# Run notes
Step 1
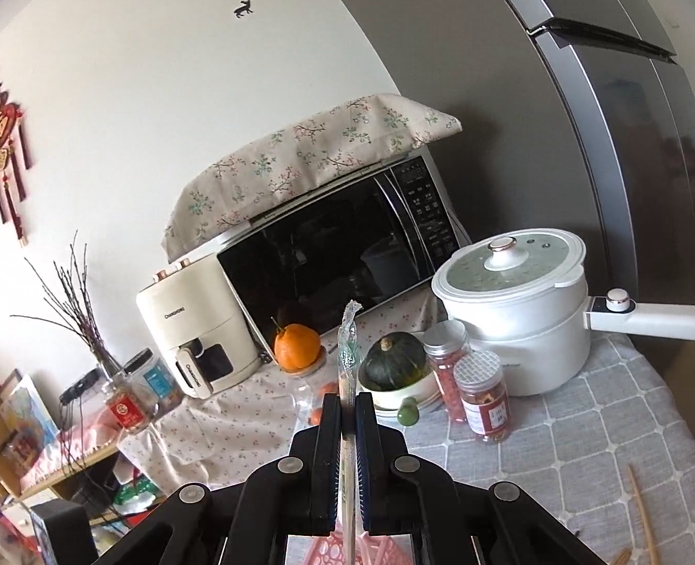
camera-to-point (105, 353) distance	768 mm
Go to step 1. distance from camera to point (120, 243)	790 mm
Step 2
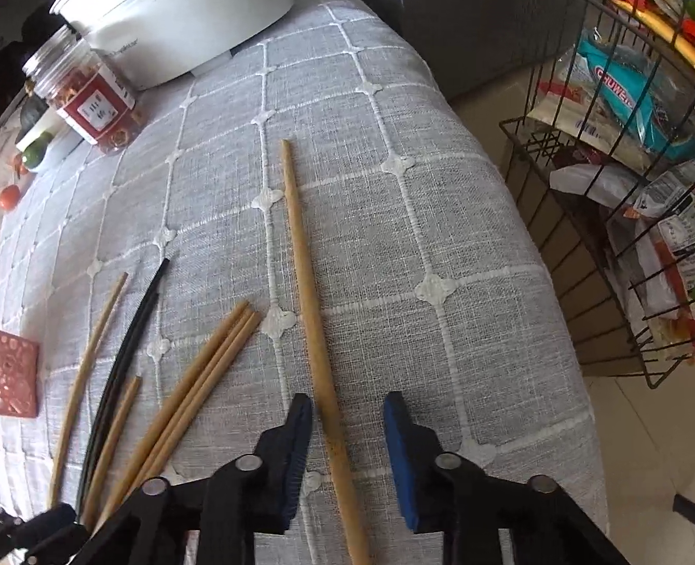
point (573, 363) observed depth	111 mm
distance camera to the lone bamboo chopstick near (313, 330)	130 mm
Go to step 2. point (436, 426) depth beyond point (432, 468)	39 mm
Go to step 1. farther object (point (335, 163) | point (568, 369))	point (335, 163)
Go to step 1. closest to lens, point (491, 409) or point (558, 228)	point (491, 409)
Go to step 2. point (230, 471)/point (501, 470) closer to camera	point (230, 471)
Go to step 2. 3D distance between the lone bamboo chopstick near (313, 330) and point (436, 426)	63 mm
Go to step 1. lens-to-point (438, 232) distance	622 mm
